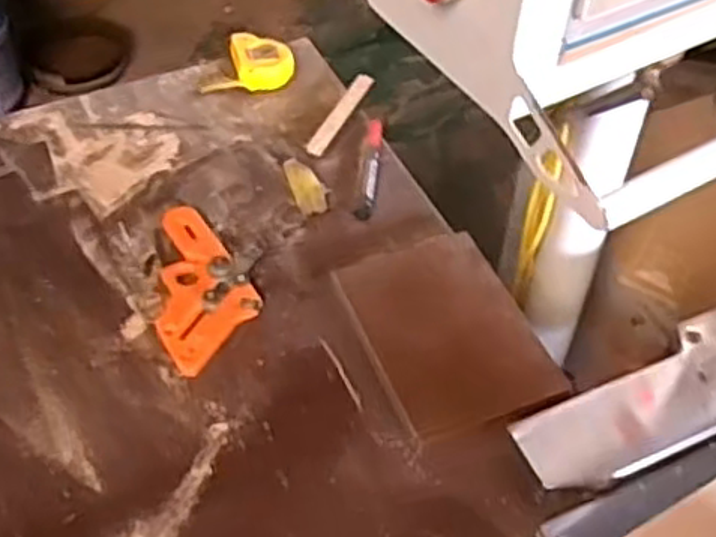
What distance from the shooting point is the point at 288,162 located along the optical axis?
930 millimetres

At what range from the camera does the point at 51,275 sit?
82.8cm

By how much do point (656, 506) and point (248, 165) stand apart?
1.652 feet

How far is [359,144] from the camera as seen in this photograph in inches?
36.81

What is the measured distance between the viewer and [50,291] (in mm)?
815

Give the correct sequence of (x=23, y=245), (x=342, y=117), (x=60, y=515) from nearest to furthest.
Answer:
1. (x=60, y=515)
2. (x=23, y=245)
3. (x=342, y=117)

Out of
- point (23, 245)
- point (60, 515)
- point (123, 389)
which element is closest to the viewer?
point (60, 515)

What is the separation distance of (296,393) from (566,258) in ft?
1.056

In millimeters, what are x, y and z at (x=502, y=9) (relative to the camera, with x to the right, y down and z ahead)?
(87, -157, 535)

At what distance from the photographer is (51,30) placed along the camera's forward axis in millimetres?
2339

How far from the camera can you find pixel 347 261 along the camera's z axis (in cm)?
84.2

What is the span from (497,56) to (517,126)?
0.152 ft

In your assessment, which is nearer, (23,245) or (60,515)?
(60,515)

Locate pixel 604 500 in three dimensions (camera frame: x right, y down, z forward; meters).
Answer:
(0.185, 0.173, 0.692)

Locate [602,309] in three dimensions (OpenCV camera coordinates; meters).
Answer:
(0.335, 0.055, 1.241)

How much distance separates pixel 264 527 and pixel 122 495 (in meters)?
0.112

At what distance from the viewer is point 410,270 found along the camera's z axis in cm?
82.1

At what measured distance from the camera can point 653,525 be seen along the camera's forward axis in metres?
0.662

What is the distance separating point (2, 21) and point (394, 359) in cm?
168.3

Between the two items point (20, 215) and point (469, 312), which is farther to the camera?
point (20, 215)

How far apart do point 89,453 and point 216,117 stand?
40.8 cm

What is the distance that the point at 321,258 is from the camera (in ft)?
2.785
